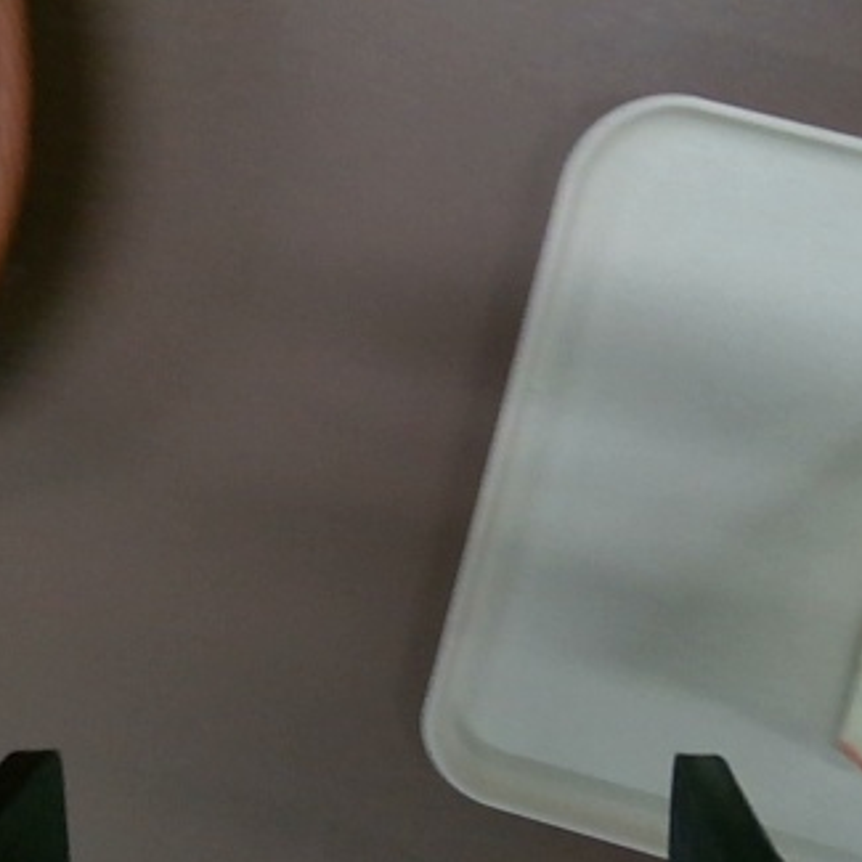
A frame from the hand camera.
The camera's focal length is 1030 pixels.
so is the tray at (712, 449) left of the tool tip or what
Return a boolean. false
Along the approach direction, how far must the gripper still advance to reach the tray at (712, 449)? ~19.1 centimetres
